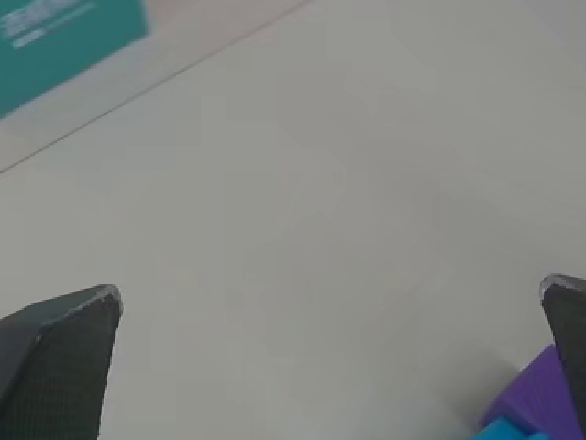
At what distance from the camera does the surface at (54, 377) appear? In cm, please.
=> About 7.2 centimetres from the camera.
At what distance from the camera does the surface at (74, 429) appear? In cm, please.
=> About 7.8 centimetres from the camera.
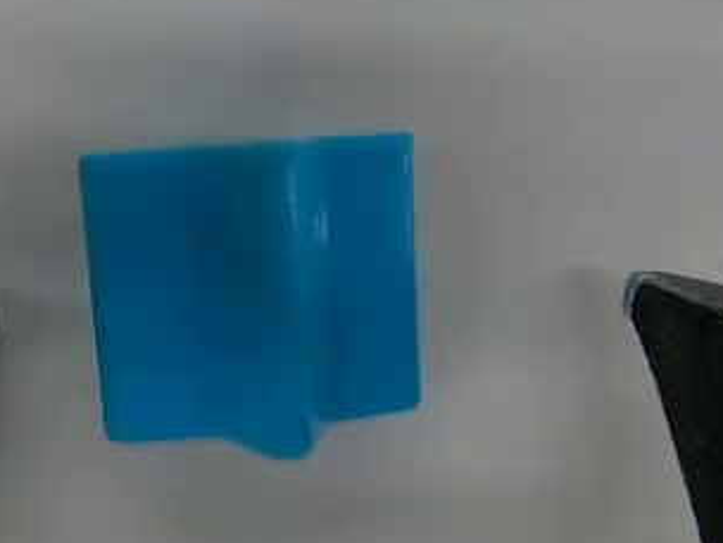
At what distance from the camera does the surface at (284, 148) appear? In cm, please.
=> About 8.8 centimetres from the camera.
At what distance from the camera does the surface at (293, 394) appear? In cm, please.
=> About 9.1 centimetres from the camera.
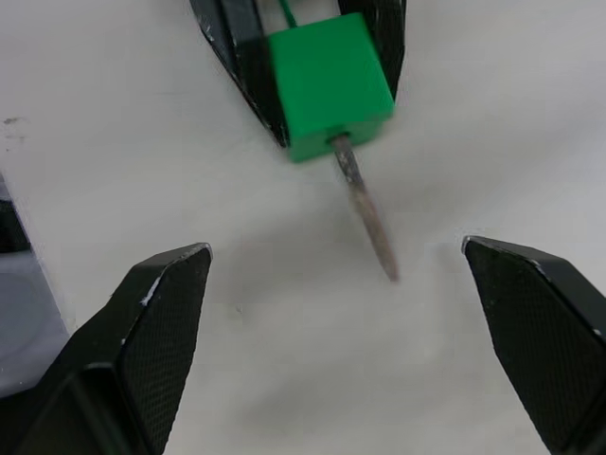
At what distance from the camera does the surface at (156, 274) appear? In cm, please.
=> About 7.0 centimetres from the camera.
At what distance from the camera does the surface at (560, 346) appear? In cm, please.
=> About 6.5 centimetres from the camera.
